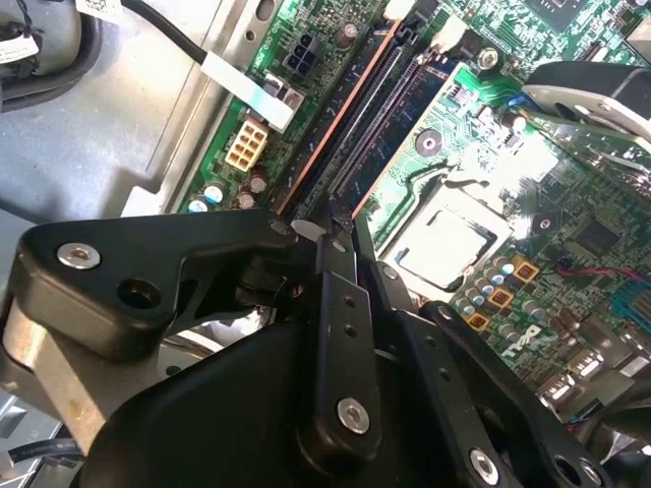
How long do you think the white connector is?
approx. 0.020 meters
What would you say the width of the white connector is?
approx. 0.011 meters
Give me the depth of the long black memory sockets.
approx. 0.156 meters
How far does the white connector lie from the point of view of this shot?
approx. 0.159 meters
